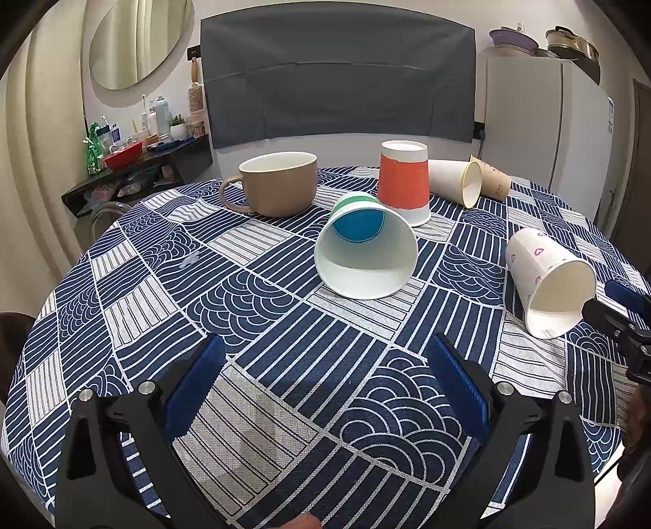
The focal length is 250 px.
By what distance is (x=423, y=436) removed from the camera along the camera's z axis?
0.11 metres

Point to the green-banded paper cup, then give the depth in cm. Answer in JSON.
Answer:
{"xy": [366, 252], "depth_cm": 23.7}

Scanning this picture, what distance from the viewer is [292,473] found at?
0.307ft

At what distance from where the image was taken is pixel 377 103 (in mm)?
835

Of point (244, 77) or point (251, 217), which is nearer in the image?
point (251, 217)

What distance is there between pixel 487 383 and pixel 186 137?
3.598ft

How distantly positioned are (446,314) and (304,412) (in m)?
0.13

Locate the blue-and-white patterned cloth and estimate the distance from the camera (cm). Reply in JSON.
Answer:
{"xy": [252, 309], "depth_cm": 18.8}

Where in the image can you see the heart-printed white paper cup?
[547, 281]

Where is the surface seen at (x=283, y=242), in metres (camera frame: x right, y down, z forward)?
(-0.044, -0.025, 0.265)

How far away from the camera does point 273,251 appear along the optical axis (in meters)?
0.25

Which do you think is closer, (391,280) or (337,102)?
(391,280)

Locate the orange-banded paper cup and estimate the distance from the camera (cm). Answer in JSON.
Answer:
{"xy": [405, 181], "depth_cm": 25.6}

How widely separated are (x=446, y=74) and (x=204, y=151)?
106.7cm

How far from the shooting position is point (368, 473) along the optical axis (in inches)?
3.64

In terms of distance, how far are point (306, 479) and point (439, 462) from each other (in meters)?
0.07

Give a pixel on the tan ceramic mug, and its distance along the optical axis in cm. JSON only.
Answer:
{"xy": [281, 183], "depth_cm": 26.8}

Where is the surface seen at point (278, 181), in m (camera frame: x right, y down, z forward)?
(-0.051, -0.093, 0.266)

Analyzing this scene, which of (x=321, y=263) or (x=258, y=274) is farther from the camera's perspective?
(x=258, y=274)

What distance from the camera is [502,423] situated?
0.05 m

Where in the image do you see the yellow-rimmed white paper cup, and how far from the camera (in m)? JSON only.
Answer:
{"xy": [456, 181], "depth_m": 0.309}

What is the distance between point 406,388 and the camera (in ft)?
0.43

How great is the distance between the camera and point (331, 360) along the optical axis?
152mm
